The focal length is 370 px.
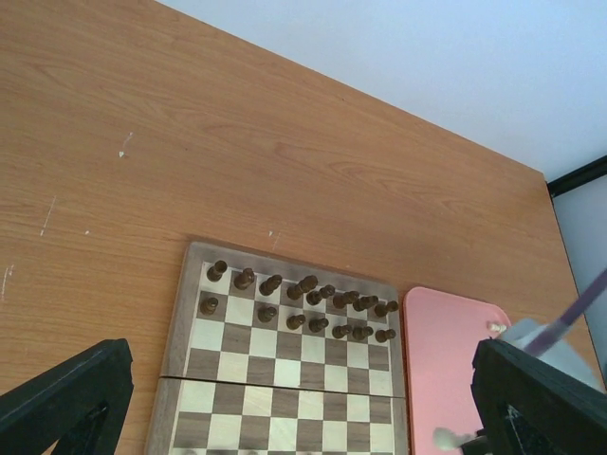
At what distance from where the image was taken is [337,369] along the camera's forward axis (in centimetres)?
42.9

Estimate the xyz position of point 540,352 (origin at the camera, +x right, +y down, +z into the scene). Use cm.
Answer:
(15.3, 7.8, 23.4)

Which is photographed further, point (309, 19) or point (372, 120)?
point (372, 120)

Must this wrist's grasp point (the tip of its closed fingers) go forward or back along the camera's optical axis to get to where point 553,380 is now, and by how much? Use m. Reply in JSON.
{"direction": "back", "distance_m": 0.027}

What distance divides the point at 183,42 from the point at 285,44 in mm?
167

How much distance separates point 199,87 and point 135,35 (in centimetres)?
11.3

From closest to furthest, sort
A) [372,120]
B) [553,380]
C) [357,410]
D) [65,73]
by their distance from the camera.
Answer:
[553,380] → [357,410] → [65,73] → [372,120]

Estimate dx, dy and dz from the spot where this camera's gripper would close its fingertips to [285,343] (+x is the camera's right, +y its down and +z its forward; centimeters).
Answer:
(-1.7, 9.3, 31.9)

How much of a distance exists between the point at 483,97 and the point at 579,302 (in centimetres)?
58.3

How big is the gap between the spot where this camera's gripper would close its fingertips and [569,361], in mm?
244

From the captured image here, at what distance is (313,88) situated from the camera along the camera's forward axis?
0.642 metres

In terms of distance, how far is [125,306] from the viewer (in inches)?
14.93

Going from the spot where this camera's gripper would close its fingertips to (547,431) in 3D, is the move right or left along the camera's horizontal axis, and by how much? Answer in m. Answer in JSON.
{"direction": "right", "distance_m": 0.045}

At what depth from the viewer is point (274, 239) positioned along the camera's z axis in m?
0.490

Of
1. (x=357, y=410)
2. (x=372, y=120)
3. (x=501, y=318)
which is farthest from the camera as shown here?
(x=372, y=120)

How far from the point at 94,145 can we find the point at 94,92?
0.079 meters

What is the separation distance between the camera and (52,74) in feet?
1.454

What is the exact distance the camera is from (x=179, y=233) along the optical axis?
436 millimetres

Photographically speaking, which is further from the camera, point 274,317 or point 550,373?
point 274,317

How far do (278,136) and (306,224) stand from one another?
147mm

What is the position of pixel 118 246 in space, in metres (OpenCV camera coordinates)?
(-0.197, 0.019, 0.399)

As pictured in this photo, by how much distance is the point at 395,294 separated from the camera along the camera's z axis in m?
0.511

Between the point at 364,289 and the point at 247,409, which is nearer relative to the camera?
the point at 247,409

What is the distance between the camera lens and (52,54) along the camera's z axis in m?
0.453

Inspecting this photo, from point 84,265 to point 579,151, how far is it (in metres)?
0.969

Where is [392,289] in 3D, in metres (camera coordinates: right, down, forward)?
(0.128, 0.083, 0.513)

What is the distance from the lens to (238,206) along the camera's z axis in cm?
48.5
